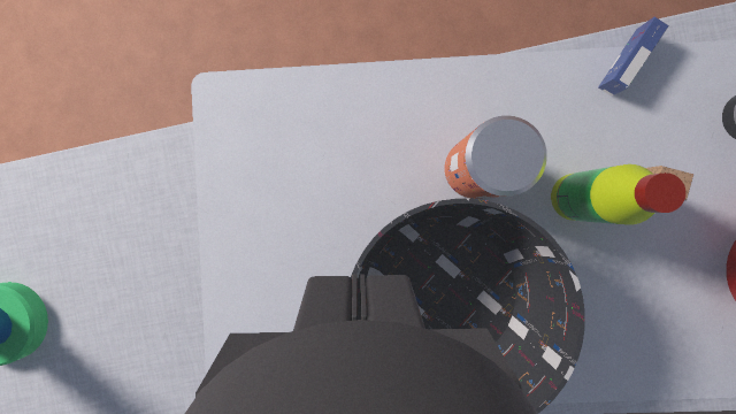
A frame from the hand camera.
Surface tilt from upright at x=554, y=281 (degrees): 7 deg
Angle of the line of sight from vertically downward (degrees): 2 deg
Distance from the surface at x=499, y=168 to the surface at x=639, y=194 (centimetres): 10.5cm
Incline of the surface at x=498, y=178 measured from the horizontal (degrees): 0 deg
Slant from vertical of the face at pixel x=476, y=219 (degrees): 19 deg
